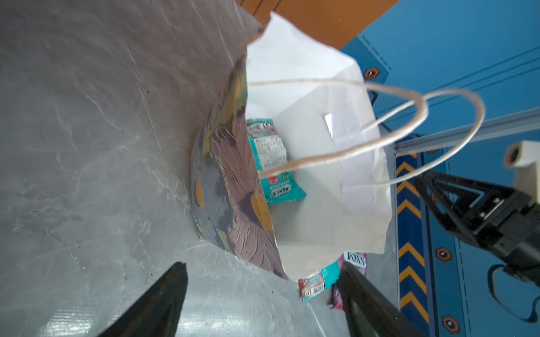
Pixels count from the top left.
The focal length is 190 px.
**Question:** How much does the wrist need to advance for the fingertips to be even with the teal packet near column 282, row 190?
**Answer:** 7.2 inches.

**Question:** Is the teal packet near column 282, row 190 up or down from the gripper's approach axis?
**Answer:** Down.

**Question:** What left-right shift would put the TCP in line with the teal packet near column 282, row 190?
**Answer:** Right 1.1 inches.

